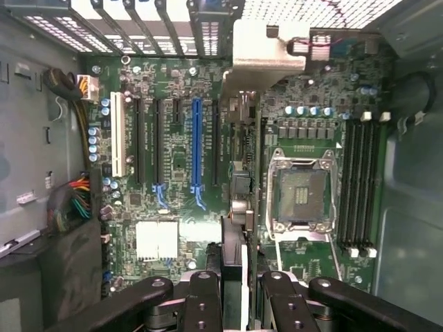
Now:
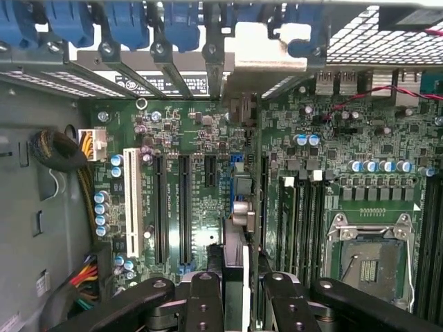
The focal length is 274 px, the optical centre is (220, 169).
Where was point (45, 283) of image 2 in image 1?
[51, 181]
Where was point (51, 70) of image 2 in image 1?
[61, 15]
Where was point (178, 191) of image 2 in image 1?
[152, 128]
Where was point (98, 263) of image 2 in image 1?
[90, 179]
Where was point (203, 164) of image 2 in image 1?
[172, 107]
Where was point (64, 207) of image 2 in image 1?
[65, 132]
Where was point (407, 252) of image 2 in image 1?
[331, 180]
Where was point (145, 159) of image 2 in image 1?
[127, 100]
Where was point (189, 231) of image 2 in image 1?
[161, 159]
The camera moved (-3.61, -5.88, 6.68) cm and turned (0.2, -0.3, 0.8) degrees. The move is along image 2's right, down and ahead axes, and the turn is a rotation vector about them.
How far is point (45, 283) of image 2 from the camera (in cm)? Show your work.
Match in image 1: (51, 181)
Lens distortion: small
Corrected for the turn = (51, 181) rotated by (-0.2, 0.3, -0.8) degrees = (53, 184)
Parallax in y = 184 − 283 = -99 px
Pixels from centre = 184 − 169 = 15 px
Depth = (focal length × move down − pixels from centre × move ahead) / parallax = (274 × (-5.88) − 15 × 6.68) / (-99) = (-1611.12 − 100.2) / (-99) = -1711.32 / (-99) = 17.3 cm
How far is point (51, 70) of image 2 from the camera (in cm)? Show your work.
Match in image 1: (61, 15)
Lens distortion: small
Corrected for the turn = (61, 15) rotated by (-0.2, 0.3, -0.8) degrees = (61, 19)
Parallax in y = 19 − 70 = -51 px
Pixels from centre = 19 − 169 = -150 px
Depth = (focal length × move down − pixels from centre × move ahead) / parallax = (274 × (-5.88) − (-150) × 6.68) / (-51) = (-1611.12 − (-1002)) / (-51) = -609.12 / (-51) = 11.9 cm
